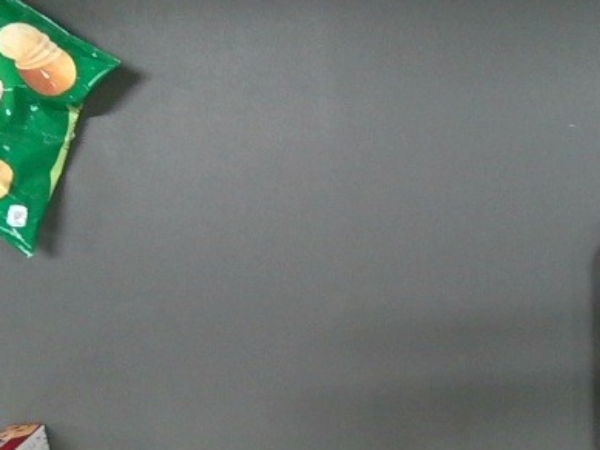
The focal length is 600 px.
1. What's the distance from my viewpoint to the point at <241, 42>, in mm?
580 millimetres
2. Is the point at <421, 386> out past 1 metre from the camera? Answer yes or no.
No
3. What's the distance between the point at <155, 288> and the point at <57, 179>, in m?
0.140 metres
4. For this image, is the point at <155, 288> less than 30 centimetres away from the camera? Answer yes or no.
No
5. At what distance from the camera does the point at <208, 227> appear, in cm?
59.3 centimetres
